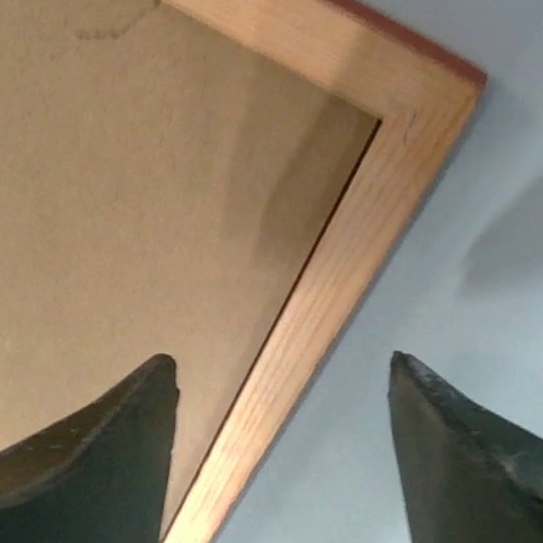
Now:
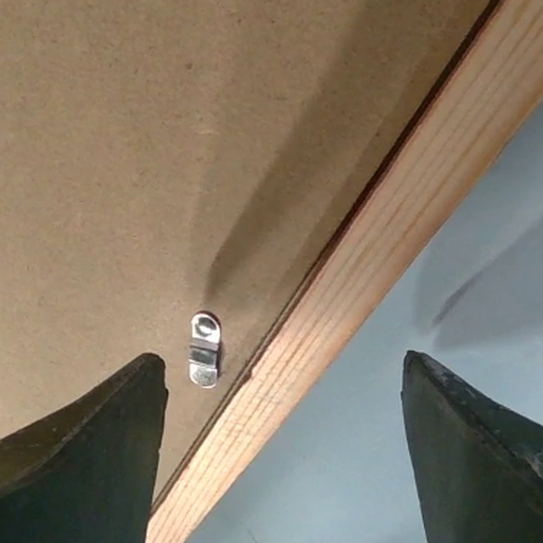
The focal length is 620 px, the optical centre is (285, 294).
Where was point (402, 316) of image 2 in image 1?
[248, 527]
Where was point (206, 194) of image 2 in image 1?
hidden
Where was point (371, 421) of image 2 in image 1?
out of view
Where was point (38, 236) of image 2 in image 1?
hidden
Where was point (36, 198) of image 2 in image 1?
hidden
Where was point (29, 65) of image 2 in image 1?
[7, 388]
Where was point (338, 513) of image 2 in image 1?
out of view
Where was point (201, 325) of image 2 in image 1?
hidden
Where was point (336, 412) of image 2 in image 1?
out of view
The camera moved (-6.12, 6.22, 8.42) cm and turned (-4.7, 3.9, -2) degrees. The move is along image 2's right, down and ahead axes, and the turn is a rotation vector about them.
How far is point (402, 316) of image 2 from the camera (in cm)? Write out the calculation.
Match in image 1: (248, 527)
Lens distortion: small
Corrected for the turn = (248, 527) rotated by (4.7, -3.9, 2) degrees = (200, 470)
Shift in x = 200 - 402 = -202 px
Pixels from centre = 200 - 285 = -85 px
Depth = (focal length · move right - pixels from centre · move ahead) / shift = (620 · (-6.12) - (-85) · 8.42) / (-202) = (-3794.4 - (-715.7)) / (-202) = -3078.7 / (-202) = 15.2 cm
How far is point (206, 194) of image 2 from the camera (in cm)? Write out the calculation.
Match in image 1: hidden, so can't triangulate
Estimated depth ≈ 13.8 cm
